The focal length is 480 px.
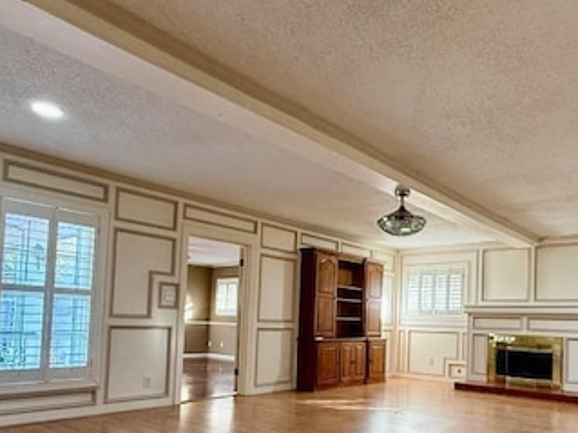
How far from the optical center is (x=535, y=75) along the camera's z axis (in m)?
2.71

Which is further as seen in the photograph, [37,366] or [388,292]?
[388,292]

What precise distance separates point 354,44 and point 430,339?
6.99 metres

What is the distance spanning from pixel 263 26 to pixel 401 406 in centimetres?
465

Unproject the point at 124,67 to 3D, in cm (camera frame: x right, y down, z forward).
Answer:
(-81, -72, 286)

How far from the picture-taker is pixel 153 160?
5.02m

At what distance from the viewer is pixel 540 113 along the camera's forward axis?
3.15m

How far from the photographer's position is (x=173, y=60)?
2798 mm

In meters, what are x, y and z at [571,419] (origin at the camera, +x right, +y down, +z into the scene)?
(3.19, 2.28, 4.60)

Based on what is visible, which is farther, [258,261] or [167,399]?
[258,261]

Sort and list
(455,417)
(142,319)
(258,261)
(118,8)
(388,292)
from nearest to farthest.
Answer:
(118,8), (455,417), (142,319), (258,261), (388,292)

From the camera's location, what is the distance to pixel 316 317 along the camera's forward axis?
7050mm

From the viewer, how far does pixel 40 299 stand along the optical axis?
5030 millimetres

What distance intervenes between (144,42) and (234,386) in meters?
5.33

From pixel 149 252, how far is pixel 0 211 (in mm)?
1414

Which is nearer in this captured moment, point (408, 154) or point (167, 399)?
point (408, 154)

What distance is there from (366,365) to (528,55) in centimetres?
612

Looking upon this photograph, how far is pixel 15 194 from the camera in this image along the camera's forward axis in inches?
199

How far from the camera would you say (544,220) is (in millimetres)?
6043

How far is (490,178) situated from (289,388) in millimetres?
4328

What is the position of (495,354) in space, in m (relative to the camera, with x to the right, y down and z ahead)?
(3.33, 2.21, 6.95)

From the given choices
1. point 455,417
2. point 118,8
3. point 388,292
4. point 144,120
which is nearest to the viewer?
point 118,8

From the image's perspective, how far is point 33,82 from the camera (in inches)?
143
